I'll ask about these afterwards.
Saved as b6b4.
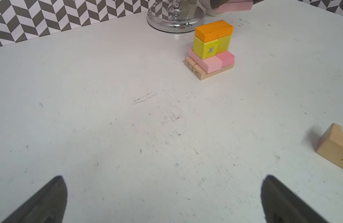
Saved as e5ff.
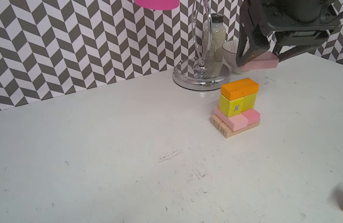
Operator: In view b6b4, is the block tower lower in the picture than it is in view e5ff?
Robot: no
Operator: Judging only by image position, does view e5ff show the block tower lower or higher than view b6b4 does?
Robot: lower
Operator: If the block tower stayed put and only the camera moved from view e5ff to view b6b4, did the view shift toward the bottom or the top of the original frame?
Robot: the bottom
